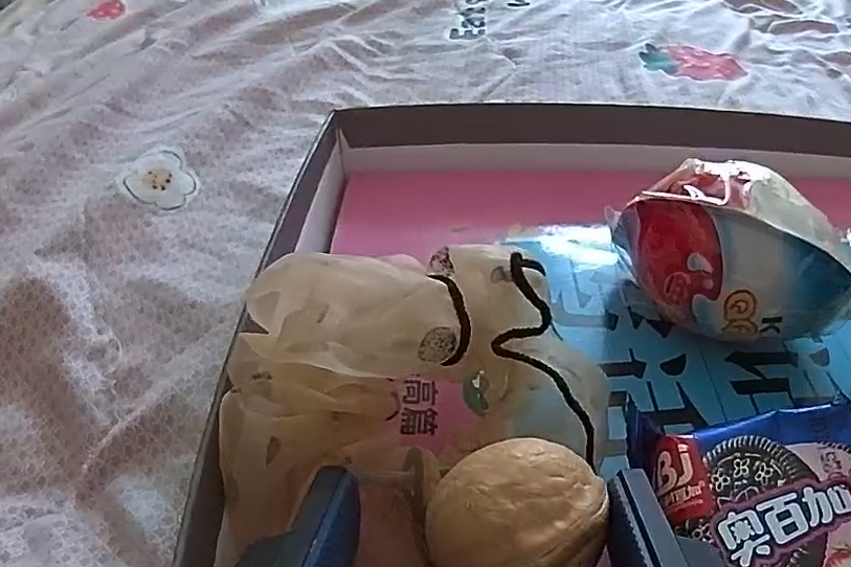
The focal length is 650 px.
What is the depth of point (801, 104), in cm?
34.8
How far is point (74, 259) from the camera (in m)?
0.202
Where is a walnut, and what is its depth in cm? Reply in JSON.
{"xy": [515, 525], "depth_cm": 9.9}
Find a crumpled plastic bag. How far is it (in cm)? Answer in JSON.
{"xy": [332, 342], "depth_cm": 12.2}
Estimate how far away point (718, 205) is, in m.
0.158
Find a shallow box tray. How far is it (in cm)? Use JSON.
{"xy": [311, 185], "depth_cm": 21.5}
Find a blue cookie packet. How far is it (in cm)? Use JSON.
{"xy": [792, 520], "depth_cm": 11.4}
